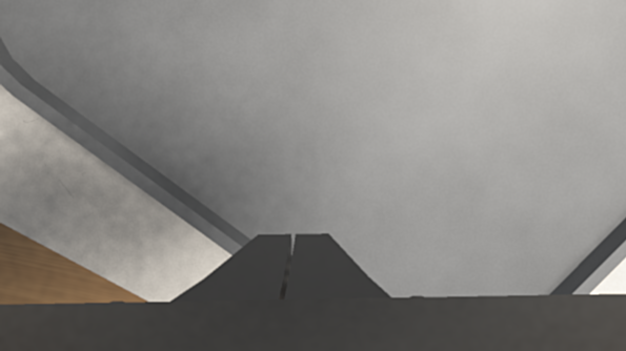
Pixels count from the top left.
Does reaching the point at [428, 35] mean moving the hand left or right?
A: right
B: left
A

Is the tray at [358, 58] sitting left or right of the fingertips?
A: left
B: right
B

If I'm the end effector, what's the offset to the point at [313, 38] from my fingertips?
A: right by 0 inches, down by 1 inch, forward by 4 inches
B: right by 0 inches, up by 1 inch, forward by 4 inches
B

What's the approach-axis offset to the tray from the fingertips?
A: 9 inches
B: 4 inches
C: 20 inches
B

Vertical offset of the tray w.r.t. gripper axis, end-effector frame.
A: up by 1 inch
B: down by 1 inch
A

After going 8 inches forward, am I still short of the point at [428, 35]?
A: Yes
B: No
B

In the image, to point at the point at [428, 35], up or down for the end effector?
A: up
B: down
A

